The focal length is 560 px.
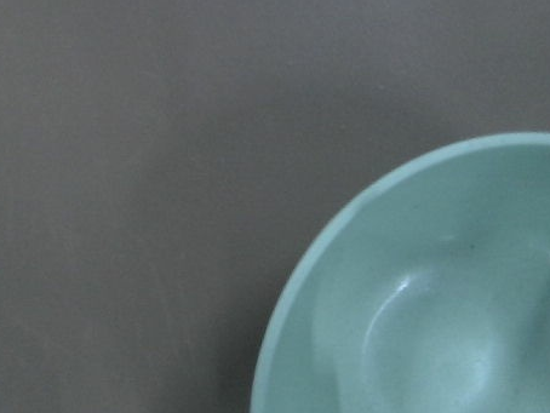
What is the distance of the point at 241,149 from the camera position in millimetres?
184

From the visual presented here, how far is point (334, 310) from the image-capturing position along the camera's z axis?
0.17m

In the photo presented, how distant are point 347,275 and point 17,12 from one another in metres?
0.13

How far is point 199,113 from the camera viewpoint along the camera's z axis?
0.601 ft

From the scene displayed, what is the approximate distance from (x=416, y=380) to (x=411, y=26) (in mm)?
118

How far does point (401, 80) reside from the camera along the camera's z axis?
0.19 m

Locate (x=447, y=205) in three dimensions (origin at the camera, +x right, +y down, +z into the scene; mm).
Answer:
(50, 0, 164)

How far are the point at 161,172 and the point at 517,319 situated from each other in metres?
0.12

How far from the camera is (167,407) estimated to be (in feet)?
0.58

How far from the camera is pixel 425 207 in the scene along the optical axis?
16.3 centimetres

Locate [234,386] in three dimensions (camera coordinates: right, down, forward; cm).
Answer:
(-1.3, 5.7, 18.0)

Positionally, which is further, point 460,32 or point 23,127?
point 460,32

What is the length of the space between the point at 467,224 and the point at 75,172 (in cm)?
12.3

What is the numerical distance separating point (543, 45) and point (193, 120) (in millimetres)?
126

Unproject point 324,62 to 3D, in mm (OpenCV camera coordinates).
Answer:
(17, -49, 190)

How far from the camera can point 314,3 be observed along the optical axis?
0.19 meters

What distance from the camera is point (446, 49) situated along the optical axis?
7.70 inches

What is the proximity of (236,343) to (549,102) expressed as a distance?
136mm

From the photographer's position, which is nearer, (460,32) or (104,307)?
(104,307)

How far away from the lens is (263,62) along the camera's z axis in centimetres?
18.7
